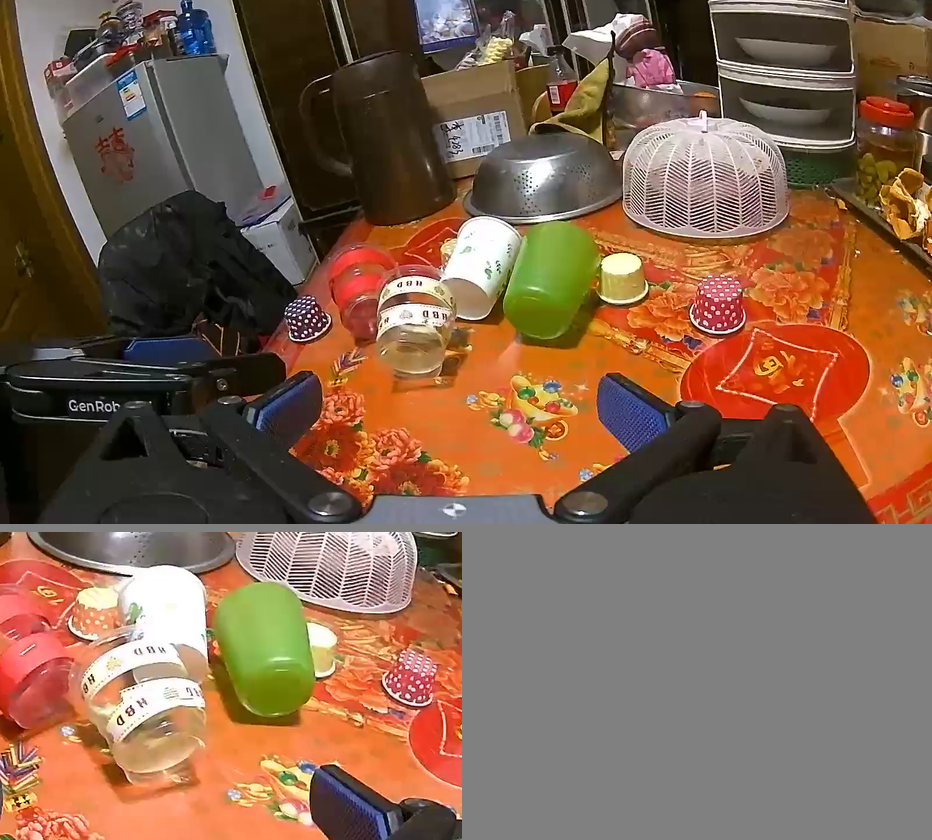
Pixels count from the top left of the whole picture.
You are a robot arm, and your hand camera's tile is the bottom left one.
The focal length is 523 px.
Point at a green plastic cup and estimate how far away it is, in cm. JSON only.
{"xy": [263, 649], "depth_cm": 34.7}
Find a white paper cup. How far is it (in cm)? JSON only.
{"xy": [166, 608], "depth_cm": 36.5}
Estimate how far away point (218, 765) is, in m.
0.329
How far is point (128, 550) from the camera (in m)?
0.553
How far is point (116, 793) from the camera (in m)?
0.300
